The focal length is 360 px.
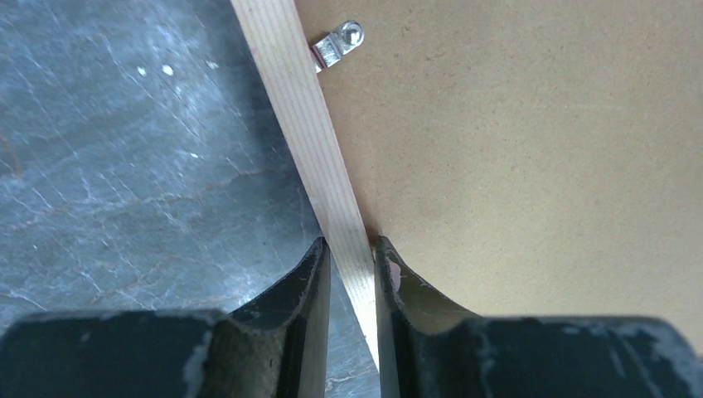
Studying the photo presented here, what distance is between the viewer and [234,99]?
120 mm

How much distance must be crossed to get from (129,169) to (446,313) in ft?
0.377

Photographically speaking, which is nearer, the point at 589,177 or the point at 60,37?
the point at 60,37

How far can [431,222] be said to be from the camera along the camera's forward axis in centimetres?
16.1

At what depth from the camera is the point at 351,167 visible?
139 mm

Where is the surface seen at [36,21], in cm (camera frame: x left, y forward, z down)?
(8.9, 9.9, -5.0)

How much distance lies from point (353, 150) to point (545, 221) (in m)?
0.106

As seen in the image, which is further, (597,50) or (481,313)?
(481,313)

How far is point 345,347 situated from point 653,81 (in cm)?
16.6

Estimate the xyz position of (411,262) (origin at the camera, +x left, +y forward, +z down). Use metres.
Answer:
(-0.026, 0.169, 0.029)

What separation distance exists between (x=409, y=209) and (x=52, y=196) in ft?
0.433

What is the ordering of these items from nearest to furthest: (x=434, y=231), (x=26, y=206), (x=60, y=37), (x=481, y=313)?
(x=60, y=37) → (x=26, y=206) → (x=434, y=231) → (x=481, y=313)

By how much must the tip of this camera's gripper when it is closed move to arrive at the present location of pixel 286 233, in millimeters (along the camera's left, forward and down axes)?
(28, 2, -5)

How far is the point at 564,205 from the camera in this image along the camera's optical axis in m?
0.172

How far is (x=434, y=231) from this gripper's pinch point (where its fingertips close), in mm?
40

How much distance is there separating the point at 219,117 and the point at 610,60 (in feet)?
0.495

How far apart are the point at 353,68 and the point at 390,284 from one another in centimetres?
7.3

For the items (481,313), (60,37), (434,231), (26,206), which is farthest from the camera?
(481,313)

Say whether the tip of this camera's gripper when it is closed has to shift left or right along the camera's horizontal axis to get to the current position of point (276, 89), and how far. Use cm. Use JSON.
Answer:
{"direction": "left", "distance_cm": 2.3}

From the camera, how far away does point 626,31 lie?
0.445ft

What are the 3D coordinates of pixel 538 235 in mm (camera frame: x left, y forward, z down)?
(-91, 179, 18)

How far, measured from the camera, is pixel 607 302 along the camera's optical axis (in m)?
0.219

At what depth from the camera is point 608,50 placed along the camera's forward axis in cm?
13.8

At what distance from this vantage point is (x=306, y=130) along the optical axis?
11.7 centimetres

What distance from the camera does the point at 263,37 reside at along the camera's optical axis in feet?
0.338

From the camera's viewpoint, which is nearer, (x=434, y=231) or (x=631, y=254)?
(x=434, y=231)

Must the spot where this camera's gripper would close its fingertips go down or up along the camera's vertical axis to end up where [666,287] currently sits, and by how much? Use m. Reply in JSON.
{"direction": "down", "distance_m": 0.036}
